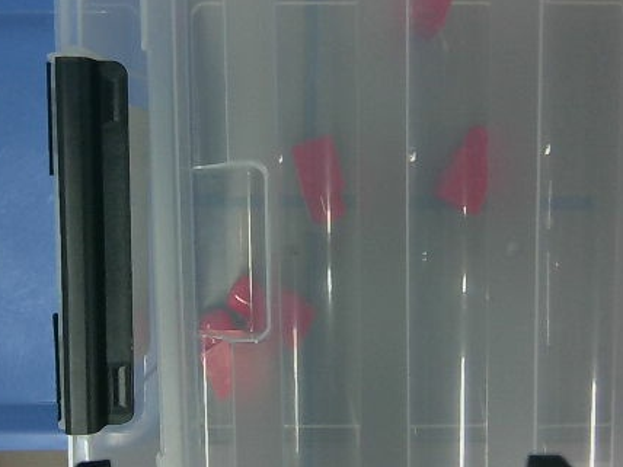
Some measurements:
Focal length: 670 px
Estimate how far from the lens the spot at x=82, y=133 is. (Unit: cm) 24.8 cm.
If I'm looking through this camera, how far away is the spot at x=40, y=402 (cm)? 47.3 cm.
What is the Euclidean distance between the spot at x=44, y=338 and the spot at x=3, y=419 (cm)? 6.2 cm.
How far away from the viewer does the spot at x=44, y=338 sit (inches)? 18.5 in.
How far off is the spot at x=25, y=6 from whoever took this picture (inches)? 17.3 in.
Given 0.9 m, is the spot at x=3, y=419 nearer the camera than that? Yes.
